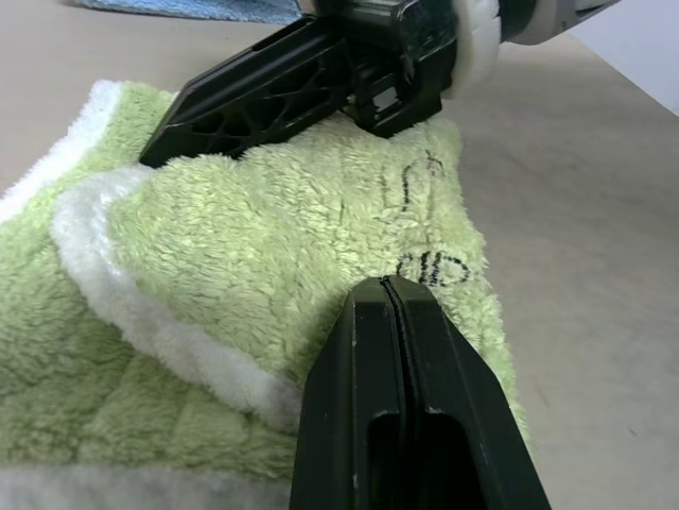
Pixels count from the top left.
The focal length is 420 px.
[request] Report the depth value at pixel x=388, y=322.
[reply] 0.074 meters
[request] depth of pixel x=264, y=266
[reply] 0.091 meters
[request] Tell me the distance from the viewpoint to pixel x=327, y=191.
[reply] 0.114 meters
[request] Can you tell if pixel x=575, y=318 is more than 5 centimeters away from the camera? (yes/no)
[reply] yes
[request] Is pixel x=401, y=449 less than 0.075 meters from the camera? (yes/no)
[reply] yes
